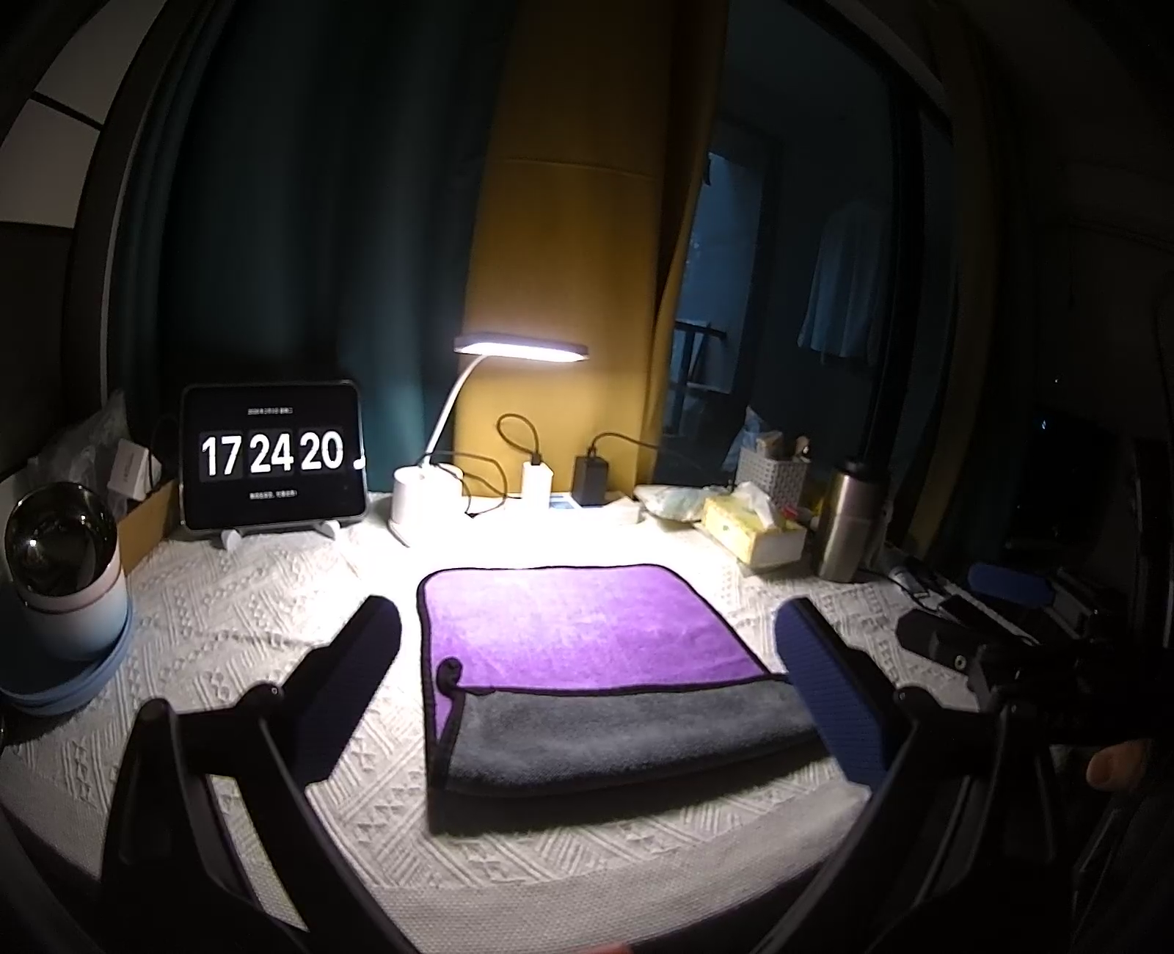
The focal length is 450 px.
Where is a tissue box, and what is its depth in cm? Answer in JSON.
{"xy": [764, 548], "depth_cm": 52.9}
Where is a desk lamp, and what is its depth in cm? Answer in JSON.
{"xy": [425, 494], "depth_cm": 53.2}
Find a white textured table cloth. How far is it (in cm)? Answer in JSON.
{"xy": [221, 621], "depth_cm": 29.4}
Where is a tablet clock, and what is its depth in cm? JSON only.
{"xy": [266, 455], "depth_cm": 45.2}
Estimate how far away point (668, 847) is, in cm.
19.9
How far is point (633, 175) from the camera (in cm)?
50.8
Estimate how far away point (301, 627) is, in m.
0.328
